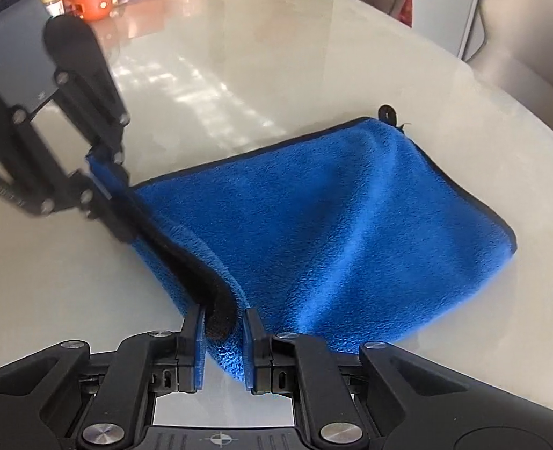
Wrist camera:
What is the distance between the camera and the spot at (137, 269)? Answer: It's 25.3 cm away.
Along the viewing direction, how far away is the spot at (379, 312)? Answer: That's 23.1 cm.
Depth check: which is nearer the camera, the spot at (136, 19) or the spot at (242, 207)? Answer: The spot at (242, 207) is closest.
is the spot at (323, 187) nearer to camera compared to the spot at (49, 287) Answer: Nope.
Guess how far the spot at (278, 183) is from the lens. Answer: 29.7 cm or so.
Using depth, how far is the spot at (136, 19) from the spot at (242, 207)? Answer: Close to 44.9 cm.
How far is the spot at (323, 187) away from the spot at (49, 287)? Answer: Just about 20.8 cm.
